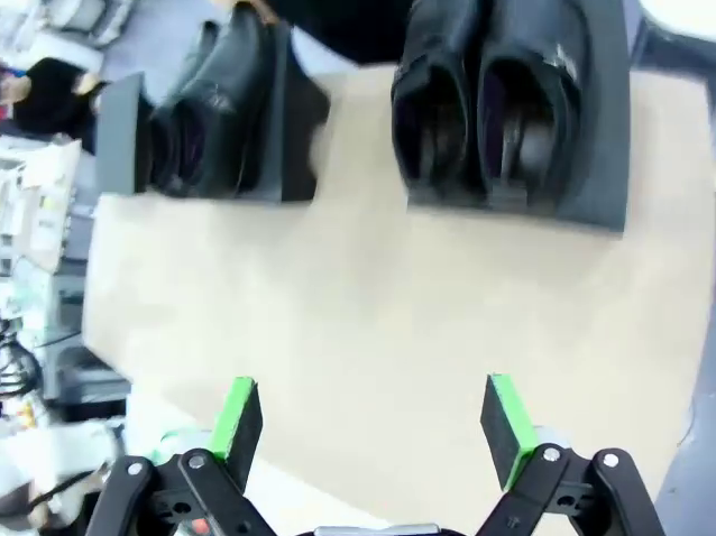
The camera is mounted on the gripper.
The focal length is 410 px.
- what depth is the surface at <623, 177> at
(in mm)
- approximately 288 millimeters
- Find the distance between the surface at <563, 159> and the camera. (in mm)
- approximately 285 millimeters
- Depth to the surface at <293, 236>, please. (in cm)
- approximately 55.2 centimeters
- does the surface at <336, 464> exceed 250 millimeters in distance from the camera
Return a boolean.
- true
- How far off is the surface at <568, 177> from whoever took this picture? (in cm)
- approximately 30.7 centimeters
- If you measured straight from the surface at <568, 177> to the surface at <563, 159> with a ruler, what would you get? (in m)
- approximately 0.028 meters
